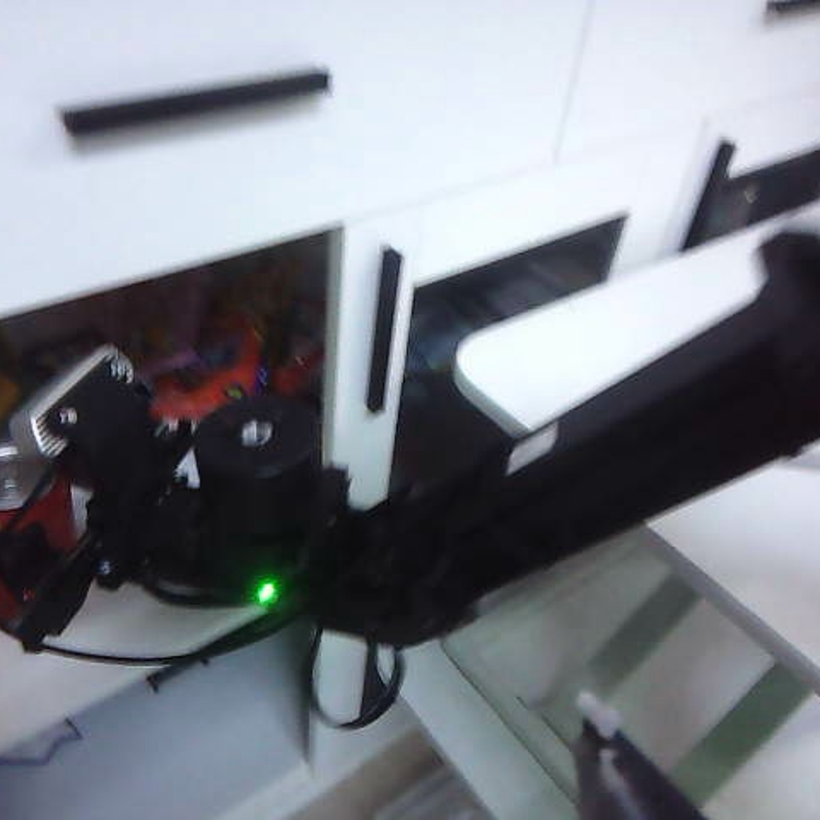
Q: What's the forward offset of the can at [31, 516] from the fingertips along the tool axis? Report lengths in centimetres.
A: Along the gripper's pointing direction, the can at [31, 516] lies ahead of the fingertips by 28.1 cm.
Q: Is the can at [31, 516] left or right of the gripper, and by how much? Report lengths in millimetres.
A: The lateral move that lines the hand up with the can at [31, 516] is 170 mm to the left.
